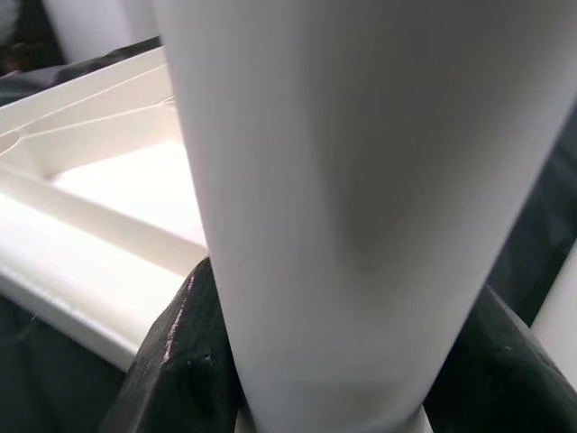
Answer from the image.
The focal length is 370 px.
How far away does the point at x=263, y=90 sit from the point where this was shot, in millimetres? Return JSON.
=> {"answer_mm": 46}
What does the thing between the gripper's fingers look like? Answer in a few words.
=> A smooth, white, rounded object
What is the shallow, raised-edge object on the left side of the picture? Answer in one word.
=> Tray
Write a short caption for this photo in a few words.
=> Close-up from a robot gripper's camera
